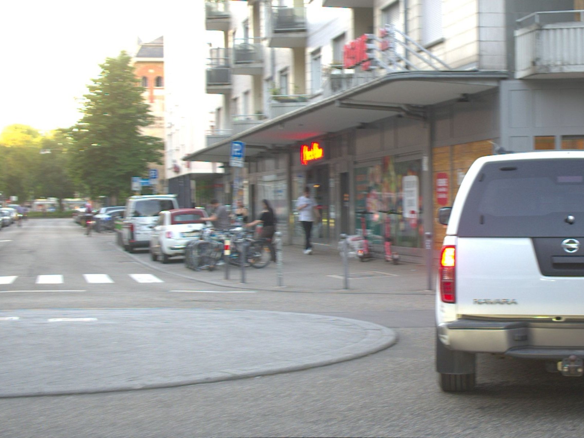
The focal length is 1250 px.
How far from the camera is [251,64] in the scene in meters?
44.8

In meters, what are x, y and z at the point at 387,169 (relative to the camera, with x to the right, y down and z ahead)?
(2.35, -1.20, 30.84)

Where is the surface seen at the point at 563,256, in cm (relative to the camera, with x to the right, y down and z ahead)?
(174, 24, 799)

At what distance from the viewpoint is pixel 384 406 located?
8736 millimetres

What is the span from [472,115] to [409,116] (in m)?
3.57

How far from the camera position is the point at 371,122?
104 feet

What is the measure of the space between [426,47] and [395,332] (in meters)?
13.9

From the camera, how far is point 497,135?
23.0 meters

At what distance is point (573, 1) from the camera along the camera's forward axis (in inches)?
885

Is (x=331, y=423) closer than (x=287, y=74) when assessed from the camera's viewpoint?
Yes

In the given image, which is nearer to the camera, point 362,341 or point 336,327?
point 362,341

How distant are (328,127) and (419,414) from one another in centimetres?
2647

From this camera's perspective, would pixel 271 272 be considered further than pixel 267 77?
No

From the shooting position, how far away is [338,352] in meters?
11.4

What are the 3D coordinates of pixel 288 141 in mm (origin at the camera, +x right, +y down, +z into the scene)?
(-129, -2568, 41602)

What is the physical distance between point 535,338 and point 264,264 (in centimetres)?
2141

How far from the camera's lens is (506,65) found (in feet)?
73.2

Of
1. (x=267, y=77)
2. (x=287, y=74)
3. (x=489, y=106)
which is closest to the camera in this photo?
(x=489, y=106)

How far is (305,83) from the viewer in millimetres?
39135

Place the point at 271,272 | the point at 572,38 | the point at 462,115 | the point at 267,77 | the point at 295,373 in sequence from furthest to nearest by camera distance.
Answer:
1. the point at 267,77
2. the point at 271,272
3. the point at 462,115
4. the point at 572,38
5. the point at 295,373

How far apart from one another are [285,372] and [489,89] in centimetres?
1384

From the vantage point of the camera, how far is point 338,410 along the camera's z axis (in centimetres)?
864

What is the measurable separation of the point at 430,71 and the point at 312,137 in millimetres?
14592
